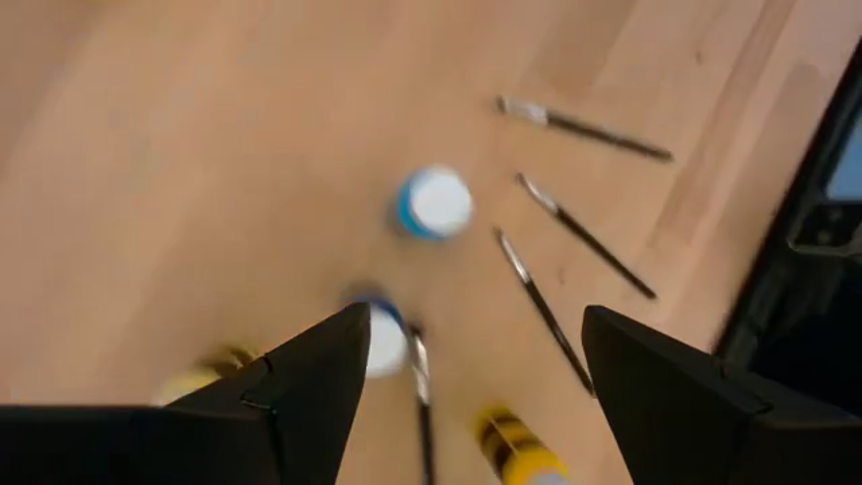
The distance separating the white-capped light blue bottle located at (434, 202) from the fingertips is 90 mm.
